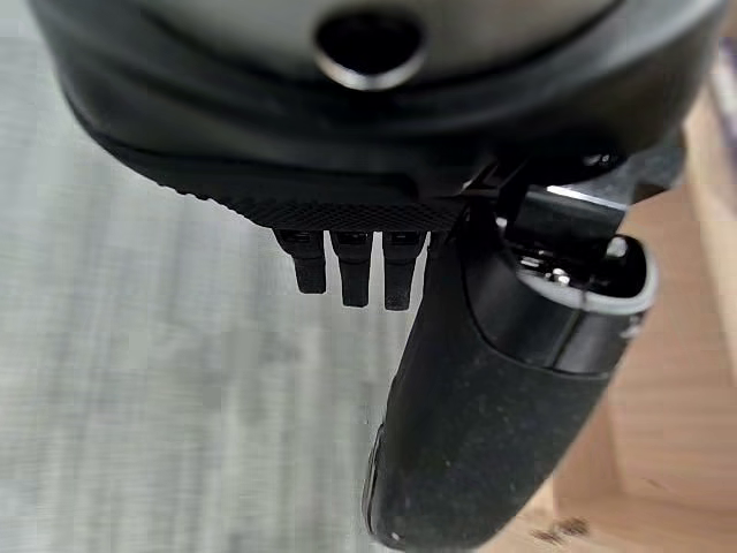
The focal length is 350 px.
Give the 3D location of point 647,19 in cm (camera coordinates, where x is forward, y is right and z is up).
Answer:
(3.7, 2.8, 2.9)

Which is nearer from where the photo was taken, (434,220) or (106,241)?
(434,220)

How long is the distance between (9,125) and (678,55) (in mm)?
734

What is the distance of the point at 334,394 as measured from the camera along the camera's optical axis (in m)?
0.596

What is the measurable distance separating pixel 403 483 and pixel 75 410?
1.851 feet

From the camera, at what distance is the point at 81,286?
1.584ft

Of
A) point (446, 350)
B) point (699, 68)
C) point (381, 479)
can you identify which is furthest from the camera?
point (381, 479)

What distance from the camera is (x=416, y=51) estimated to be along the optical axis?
0.041 meters

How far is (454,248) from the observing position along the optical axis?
0.211 ft

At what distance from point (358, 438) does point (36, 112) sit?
2.269ft

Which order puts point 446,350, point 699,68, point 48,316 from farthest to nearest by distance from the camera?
point 48,316, point 446,350, point 699,68

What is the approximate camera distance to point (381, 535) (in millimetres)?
90

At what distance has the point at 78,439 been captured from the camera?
0.448 metres

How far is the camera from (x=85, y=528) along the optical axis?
0.432 m

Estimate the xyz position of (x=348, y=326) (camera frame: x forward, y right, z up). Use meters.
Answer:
(0.631, -0.066, -0.066)

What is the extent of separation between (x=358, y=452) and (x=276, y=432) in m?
0.142

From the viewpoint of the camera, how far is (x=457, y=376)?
64mm

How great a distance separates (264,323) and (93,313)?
22.5 centimetres

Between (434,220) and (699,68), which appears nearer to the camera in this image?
(699,68)

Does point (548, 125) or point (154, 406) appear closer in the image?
point (548, 125)

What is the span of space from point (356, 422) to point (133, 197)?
49.8cm

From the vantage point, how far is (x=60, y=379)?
0.453 m

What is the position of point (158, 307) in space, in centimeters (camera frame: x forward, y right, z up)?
(52.0, -33.7, -2.5)
